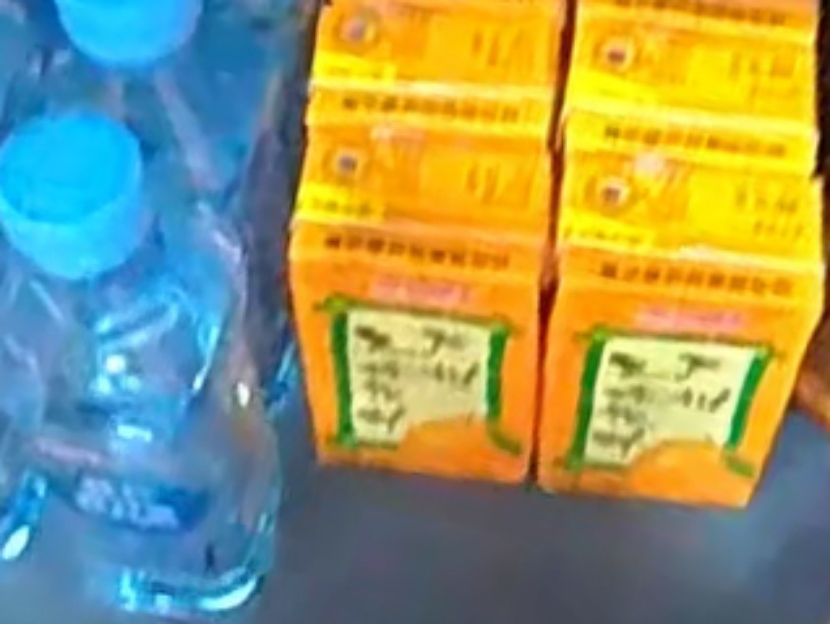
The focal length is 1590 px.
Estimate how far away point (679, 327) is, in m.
0.420
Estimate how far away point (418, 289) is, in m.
0.423
